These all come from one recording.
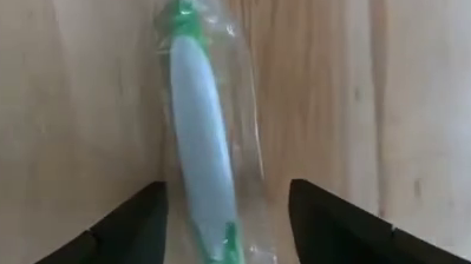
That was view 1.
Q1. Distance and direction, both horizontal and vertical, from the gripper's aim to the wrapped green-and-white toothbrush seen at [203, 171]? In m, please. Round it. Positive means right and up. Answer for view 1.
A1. -0.01, 0.01

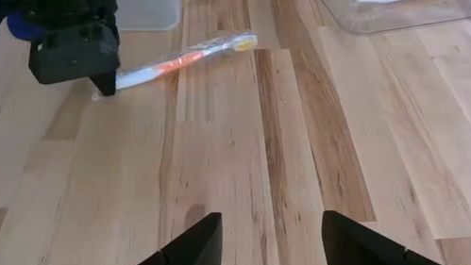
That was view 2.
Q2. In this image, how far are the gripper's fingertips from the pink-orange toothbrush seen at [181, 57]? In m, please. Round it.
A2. 0.30

